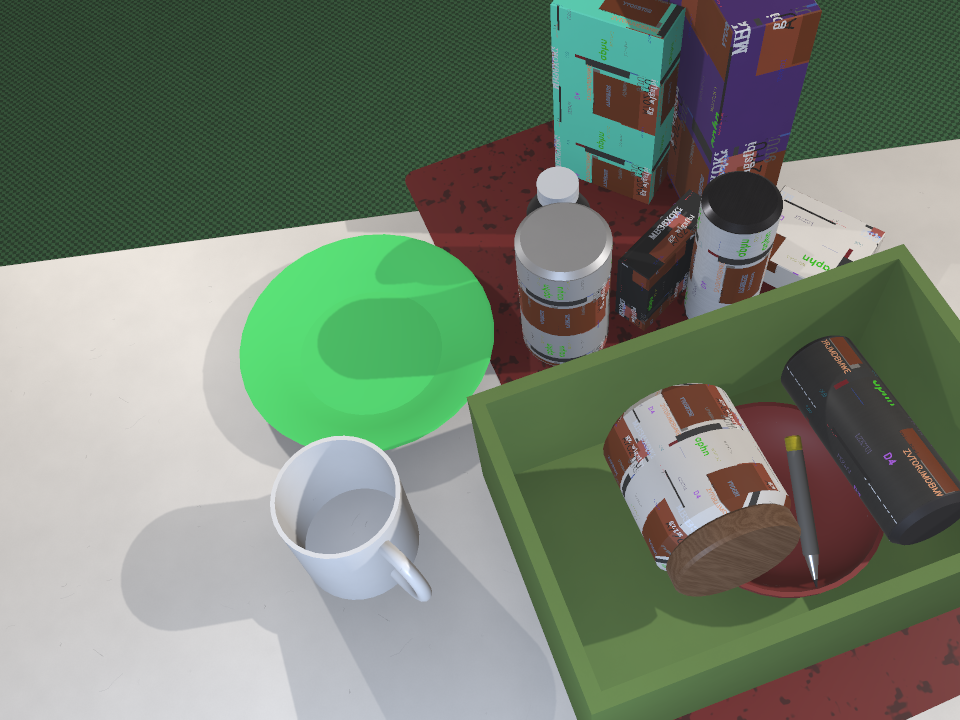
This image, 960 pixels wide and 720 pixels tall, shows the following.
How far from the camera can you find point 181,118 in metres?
2.239

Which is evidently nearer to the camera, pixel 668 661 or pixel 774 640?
pixel 774 640

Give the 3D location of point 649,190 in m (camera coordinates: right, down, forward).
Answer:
(0.138, -0.138, 0.807)

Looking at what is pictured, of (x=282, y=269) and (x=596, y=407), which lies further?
(x=282, y=269)

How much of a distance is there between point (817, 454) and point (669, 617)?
0.154 m

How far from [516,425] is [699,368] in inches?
5.18

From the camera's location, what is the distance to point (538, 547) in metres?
0.556

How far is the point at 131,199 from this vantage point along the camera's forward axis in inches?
83.80

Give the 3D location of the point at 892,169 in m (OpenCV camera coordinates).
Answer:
(0.342, -0.158, 0.819)

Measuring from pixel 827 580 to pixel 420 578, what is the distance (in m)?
0.259

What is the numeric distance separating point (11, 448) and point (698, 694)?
1.759 feet

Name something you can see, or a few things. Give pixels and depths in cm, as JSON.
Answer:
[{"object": "mug", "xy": [344, 515], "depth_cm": 70.2}, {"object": "jar", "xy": [700, 489], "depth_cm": 55.5}]

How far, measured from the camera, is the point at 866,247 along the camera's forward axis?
2.456 ft

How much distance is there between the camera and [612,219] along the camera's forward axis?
2.684 ft

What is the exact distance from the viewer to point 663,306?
761mm

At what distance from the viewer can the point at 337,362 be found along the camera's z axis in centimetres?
76.7

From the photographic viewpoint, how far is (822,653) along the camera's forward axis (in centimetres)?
60.1

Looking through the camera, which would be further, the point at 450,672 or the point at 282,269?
the point at 282,269
